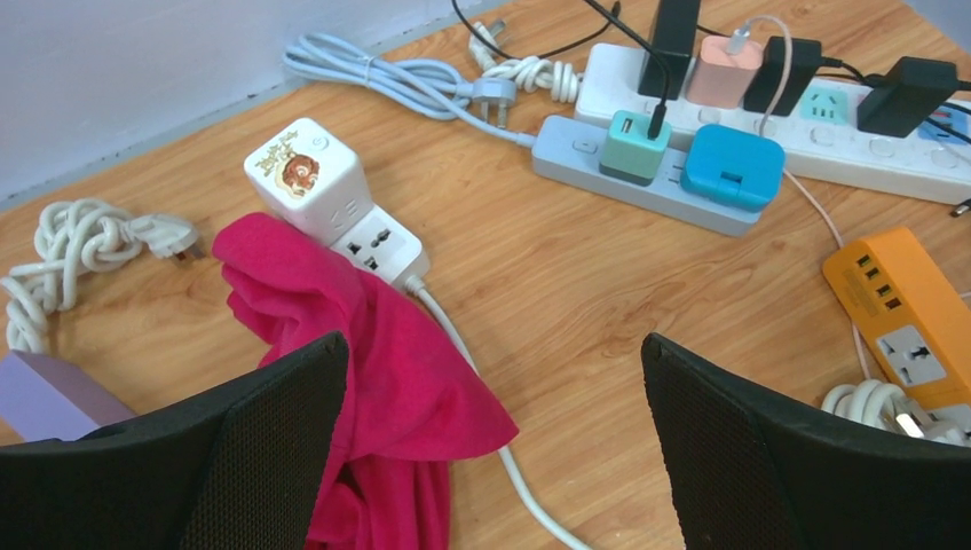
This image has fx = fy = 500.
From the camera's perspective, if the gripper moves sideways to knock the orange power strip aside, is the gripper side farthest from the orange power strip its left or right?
Left
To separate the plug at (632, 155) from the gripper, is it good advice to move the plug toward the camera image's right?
Yes
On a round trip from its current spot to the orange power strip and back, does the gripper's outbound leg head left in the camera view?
No
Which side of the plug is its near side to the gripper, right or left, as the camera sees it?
Left
